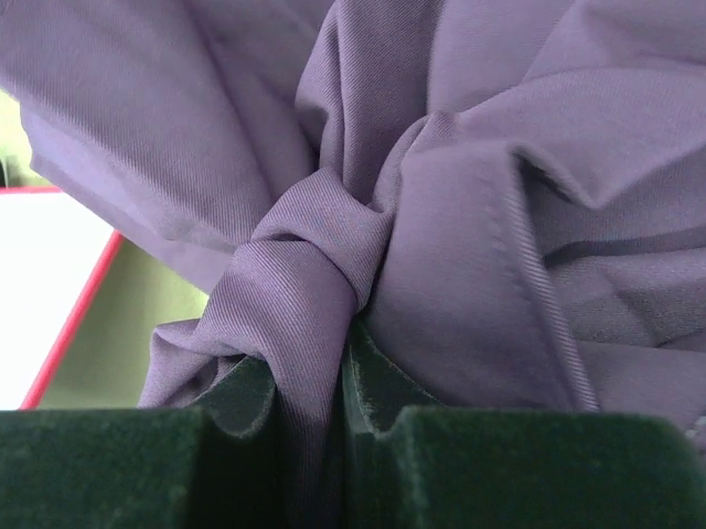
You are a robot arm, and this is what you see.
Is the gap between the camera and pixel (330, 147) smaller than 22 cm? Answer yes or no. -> Yes
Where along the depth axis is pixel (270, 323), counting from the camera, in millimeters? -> Approximately 98 mm
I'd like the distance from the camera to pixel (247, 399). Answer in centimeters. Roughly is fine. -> Approximately 8 cm
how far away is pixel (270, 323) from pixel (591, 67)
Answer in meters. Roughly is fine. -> Approximately 0.12 m
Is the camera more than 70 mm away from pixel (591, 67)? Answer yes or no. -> Yes
